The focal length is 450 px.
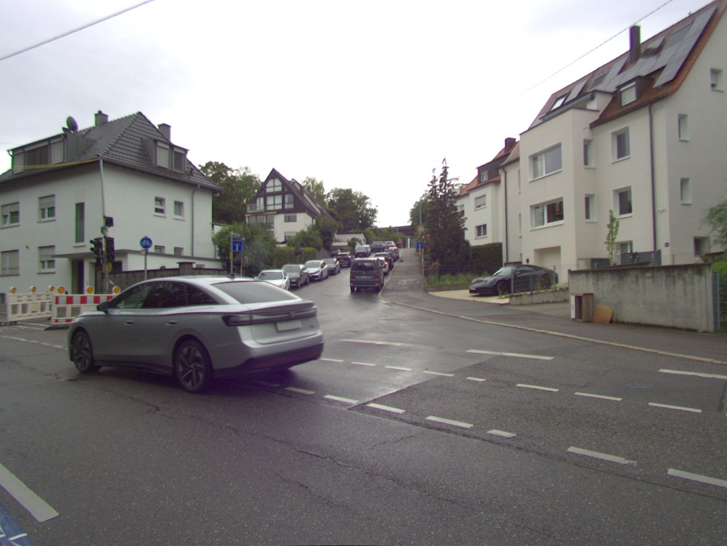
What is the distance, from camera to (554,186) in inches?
1058

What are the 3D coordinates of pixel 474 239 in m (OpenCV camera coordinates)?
(11.31, -3.32, 47.13)

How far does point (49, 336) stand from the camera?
12508 millimetres

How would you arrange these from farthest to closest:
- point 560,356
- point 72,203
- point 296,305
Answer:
point 72,203 → point 560,356 → point 296,305

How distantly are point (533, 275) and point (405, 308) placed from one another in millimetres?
5787

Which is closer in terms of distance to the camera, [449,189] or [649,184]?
[649,184]

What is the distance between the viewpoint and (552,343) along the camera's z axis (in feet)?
30.2

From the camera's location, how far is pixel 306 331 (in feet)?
16.8

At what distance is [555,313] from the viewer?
15.5 meters

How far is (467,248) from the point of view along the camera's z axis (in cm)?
3171

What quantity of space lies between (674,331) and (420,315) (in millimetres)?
7432

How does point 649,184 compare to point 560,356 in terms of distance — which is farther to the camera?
point 649,184

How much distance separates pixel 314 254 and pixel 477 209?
1715 cm

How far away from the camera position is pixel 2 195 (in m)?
28.2

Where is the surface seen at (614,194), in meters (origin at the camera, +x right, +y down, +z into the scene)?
(13.45, -4.08, 25.01)

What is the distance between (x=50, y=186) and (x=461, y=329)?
26.0 metres

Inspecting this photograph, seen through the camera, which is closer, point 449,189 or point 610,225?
point 610,225

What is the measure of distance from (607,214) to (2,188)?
3666 centimetres

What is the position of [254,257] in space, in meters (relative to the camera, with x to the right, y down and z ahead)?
(-6.57, -0.88, 27.06)

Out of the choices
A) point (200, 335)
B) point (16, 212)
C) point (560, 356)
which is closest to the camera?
point (200, 335)

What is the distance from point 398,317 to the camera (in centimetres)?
1559

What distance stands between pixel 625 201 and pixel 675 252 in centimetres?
788

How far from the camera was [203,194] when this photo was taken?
98.9 feet
